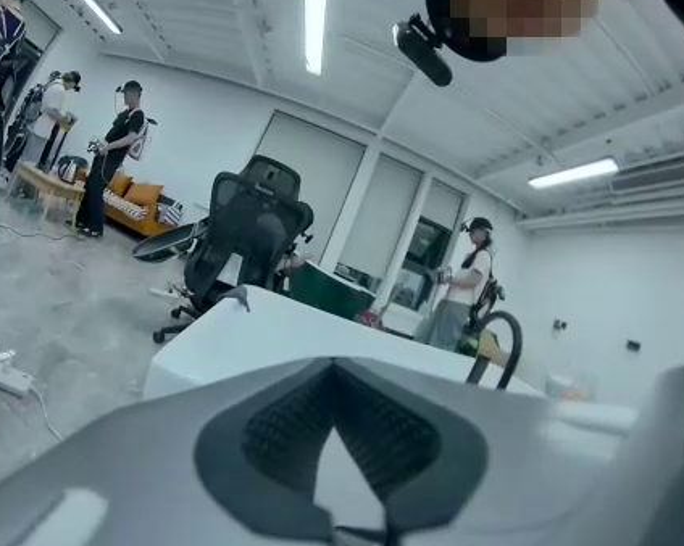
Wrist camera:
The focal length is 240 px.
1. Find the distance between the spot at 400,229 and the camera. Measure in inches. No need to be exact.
143 in from the camera.
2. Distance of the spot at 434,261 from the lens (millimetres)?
Its depth is about 3853 mm.
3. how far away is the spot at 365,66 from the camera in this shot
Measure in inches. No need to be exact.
Maybe 82 in.
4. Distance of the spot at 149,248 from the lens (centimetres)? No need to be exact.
118 cm.
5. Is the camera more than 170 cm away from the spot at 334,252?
Yep.
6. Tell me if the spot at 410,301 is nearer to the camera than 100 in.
Nope.
